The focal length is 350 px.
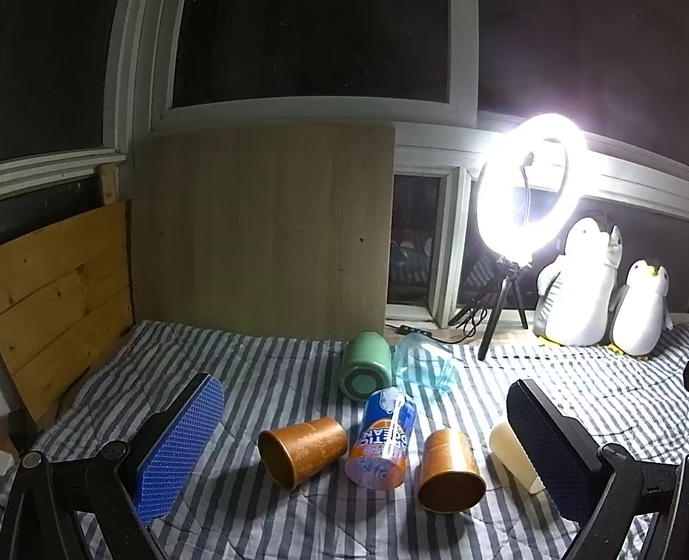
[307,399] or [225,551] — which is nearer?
[225,551]

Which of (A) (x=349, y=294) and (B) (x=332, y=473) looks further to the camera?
(A) (x=349, y=294)

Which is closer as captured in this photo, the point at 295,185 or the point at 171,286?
the point at 295,185

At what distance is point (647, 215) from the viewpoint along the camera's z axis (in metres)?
0.621

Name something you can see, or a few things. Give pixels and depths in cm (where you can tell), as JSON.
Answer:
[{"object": "striped quilt", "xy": [308, 538], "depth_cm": 28.0}, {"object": "green cup", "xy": [365, 375], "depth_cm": 48.0}, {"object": "cream cup", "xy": [513, 451]}, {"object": "clear blue cup", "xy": [424, 370]}]

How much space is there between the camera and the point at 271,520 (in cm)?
29.7

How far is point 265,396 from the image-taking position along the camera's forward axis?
1.622 ft

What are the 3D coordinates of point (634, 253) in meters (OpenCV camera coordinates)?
(0.745, -0.065, 0.658)

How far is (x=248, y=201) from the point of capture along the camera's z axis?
623 mm

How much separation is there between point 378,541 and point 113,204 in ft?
2.465

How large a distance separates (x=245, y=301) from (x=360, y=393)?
29.7 centimetres

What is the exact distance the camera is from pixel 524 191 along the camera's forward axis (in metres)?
0.564

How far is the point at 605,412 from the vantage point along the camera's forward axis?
0.415 meters

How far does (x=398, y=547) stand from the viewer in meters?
0.268

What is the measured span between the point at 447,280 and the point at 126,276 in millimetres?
705

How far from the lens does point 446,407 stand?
479mm

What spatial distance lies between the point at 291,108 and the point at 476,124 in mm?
358

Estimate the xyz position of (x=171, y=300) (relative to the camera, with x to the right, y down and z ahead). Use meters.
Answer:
(-0.369, 0.044, 0.670)
